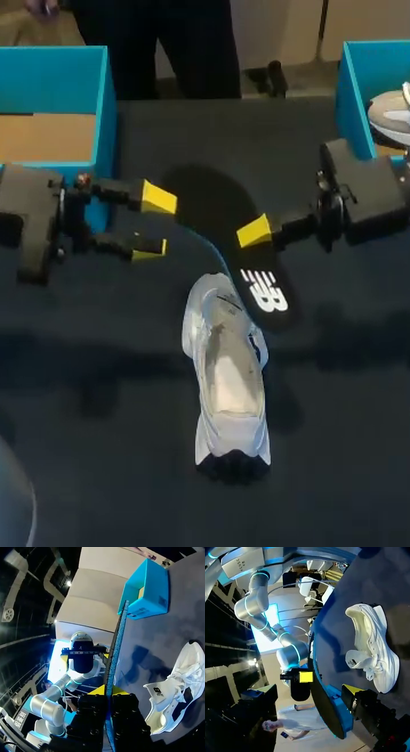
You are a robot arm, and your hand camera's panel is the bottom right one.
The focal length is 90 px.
Tell me which of the shoe near (374, 645) and the spot at pixel (307, 623) sits nearer to the lens. Pretty sure it's the shoe near (374, 645).
I'm trying to tell which is farther from the camera, the spot at pixel (249, 644) or the spot at pixel (270, 674). The more distant is the spot at pixel (249, 644).
Is the distance from the camera to the spot at pixel (313, 672) greater than the distance to the spot at pixel (314, 627)? (Y/N) N
